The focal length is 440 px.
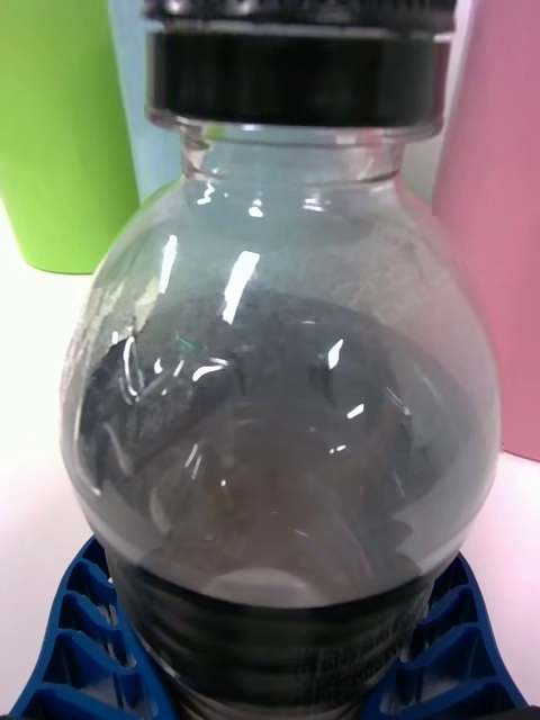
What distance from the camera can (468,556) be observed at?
18.3 cm

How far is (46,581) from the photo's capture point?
173 mm

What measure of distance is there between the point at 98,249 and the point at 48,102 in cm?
11.2

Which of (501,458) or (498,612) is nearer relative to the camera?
(498,612)

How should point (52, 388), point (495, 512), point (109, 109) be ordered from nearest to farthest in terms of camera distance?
1. point (495, 512)
2. point (52, 388)
3. point (109, 109)

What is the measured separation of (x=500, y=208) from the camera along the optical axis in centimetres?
18.3

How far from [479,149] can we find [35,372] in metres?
0.27

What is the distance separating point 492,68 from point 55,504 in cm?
25.9

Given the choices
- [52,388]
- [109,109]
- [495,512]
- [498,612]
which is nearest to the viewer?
[498,612]

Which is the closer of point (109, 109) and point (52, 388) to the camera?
point (52, 388)

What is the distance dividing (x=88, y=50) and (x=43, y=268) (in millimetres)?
180

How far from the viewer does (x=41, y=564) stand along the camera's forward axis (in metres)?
0.18

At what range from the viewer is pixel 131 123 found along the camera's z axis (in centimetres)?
23.4

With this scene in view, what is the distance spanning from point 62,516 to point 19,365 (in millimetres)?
132

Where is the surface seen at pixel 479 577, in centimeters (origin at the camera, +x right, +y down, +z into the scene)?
(8.6, 8.6, 17.5)

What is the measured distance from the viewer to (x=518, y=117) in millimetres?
165

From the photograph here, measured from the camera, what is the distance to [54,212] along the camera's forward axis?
0.36 metres

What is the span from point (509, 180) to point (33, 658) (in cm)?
25.1

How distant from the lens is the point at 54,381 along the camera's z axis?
27.2 cm

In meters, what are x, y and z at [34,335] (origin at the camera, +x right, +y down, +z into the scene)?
(-0.165, -0.020, 0.314)

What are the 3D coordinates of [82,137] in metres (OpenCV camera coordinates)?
(-0.138, -0.170, 0.330)

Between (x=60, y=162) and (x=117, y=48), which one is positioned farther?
(x=60, y=162)

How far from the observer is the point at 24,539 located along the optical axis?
0.19 metres
